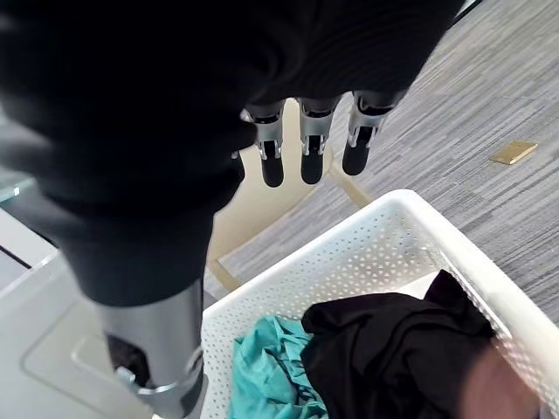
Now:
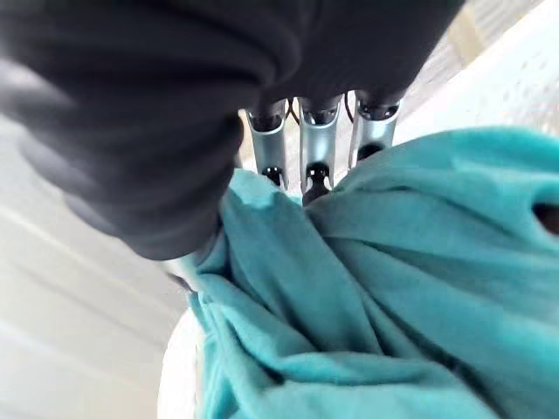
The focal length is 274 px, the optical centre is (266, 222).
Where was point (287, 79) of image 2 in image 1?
on the gripper
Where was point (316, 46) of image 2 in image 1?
on the gripper
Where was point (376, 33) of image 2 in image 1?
on the gripper
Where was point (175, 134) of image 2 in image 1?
on the gripper
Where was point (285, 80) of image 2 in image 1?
on the gripper
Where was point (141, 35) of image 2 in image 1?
on the gripper
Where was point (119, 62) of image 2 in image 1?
on the gripper
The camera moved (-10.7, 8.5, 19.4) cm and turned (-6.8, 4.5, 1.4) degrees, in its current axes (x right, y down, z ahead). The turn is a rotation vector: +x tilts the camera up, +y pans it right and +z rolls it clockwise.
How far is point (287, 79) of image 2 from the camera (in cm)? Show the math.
Match in image 1: it moves with the camera, so can't triangulate
Estimated depth ≈ 7.3 cm
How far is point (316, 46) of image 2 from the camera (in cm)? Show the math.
Match in image 1: it moves with the camera, so can't triangulate
Estimated depth ≈ 6.5 cm
